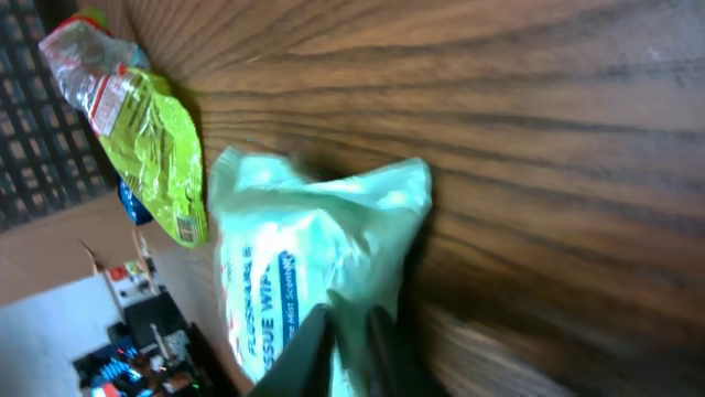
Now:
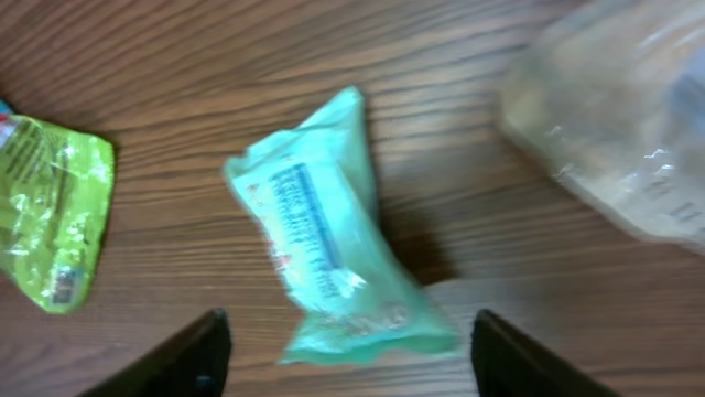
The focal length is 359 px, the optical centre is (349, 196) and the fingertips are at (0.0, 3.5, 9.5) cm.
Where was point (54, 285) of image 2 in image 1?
[177, 227]
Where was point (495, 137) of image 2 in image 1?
out of view
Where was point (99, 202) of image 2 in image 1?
[195, 165]
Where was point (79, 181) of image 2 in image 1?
[175, 143]
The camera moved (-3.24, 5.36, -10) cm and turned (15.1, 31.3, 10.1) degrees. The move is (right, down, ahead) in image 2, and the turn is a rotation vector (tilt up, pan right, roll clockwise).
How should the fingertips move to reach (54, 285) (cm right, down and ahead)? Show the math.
Same point in image 1: (177, 227)
Lens distortion: small
With the camera's turn undone = (177, 227) rotated by (-15.1, -31.3, -10.1) degrees = (-220, 471)
Disparity in x = -220 - 54 = -274 px
Pixels from centre = -220 - 349 = -569 px
Depth = (focal length · move right - pixels from centre · move ahead) / disparity = (359 · (-3.24) - (-569) · (-10)) / (-274) = (-1163.16 - 5690) / (-274) = -6853.16 / (-274) = 25.0 cm
Right of the camera ≈ -20.9 cm
Down from the camera ≈ 6.2 cm
From the fingertips = (right, down, depth) - fingertips = (-20.9, 6.2, 25.0) - (0.0, 3.5, 9.5) = (-20.9, 2.7, 15.5) cm
If I closed now, would that point be between the fingertips? no
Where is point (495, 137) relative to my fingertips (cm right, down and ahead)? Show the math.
Same point in image 1: out of view, so can't triangulate
Depth ≈ 16.2 cm
Right of the camera = (x - centre x) · depth / focal length = (495 - 349) · 16.2 / 359 = 6.6 cm
Down from the camera = (y - centre y) · depth / focal length = (137 - 196) · 16.2 / 359 = -2.7 cm
From the fingertips = (right, down, depth) - fingertips = (6.6, -2.7, 16.2) - (0.0, 3.5, 9.5) = (6.6, -6.2, 6.7) cm
If I closed now, would that point be between the fingertips? no
